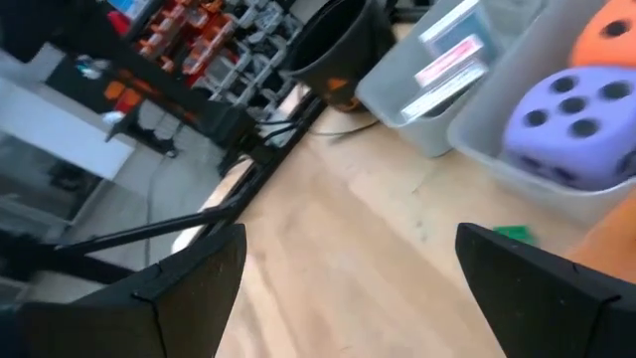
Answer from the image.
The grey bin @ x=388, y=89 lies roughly 15 in from the fingertips.
